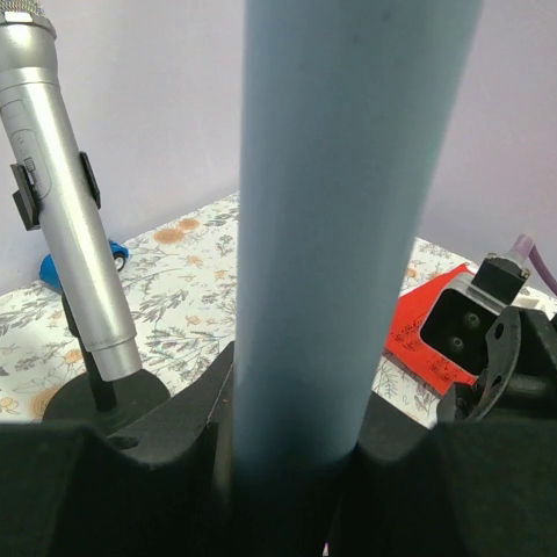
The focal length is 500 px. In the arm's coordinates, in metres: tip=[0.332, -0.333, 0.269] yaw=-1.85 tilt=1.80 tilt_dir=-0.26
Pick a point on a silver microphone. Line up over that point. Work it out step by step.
Silver microphone: at (5, 37)
Where the gripper would land: below the image
Error right in the image ≈ -0.148 m
Error up in the image ≈ 0.173 m
Image right, in the arm's axes = (cos(yaw), sin(yaw)) = (cos(-1.85), sin(-1.85)) = (-0.276, -0.961)
Image up, in the arm's axes = (-sin(yaw), cos(yaw)) = (0.961, -0.276)
Move = error right * image right + error up * image up = -0.148 * (-0.276, -0.961) + 0.173 * (0.961, -0.276) = (0.207, 0.094) m
Target = tip + move = (0.332, -0.333) + (0.207, 0.094) = (0.539, -0.239) m
Length of the move = sqrt(0.207^2 + 0.094^2) = 0.227 m
Lined up before moving (within 0.02 m)? 0.227 >= 0.02, so no
